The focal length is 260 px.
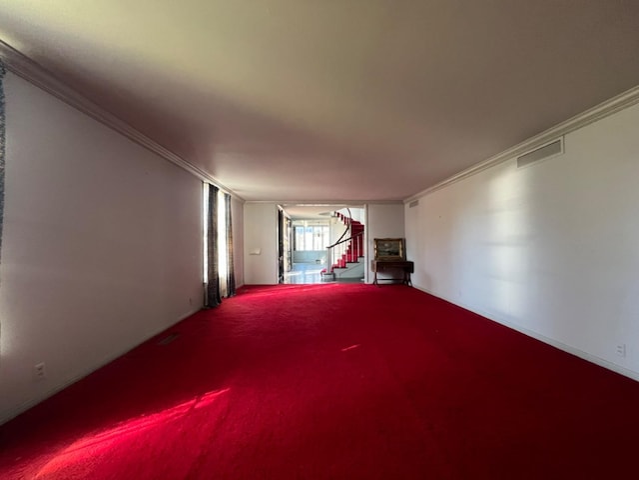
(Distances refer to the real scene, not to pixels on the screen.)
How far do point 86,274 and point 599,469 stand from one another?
3.93 meters

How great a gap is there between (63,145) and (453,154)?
439cm

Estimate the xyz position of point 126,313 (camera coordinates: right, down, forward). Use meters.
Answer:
(-2.18, 0.83, 2.89)

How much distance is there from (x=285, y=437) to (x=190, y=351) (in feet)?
6.06

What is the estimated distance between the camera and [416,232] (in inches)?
271

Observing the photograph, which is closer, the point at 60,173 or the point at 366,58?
the point at 366,58

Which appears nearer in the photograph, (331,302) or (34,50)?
(34,50)

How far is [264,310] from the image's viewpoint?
4.75 metres

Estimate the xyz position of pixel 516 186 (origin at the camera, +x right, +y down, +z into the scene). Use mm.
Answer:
(2713, -735, 3525)

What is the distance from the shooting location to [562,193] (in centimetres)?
288

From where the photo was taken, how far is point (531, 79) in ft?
6.44

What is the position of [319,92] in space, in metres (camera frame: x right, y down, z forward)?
(0.00, -1.21, 2.11)

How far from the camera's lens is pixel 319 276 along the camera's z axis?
31.4 feet

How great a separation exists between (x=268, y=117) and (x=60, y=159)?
178 cm

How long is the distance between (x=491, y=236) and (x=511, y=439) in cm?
311

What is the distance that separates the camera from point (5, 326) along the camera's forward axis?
1740mm

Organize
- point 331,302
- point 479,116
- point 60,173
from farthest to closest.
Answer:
point 331,302, point 479,116, point 60,173

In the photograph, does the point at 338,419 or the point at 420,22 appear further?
the point at 338,419

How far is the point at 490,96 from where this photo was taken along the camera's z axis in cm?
219

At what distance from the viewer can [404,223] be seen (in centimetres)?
764

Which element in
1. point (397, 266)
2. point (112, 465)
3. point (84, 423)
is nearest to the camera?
point (112, 465)

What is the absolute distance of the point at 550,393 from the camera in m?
2.10

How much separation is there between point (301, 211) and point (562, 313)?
963 cm
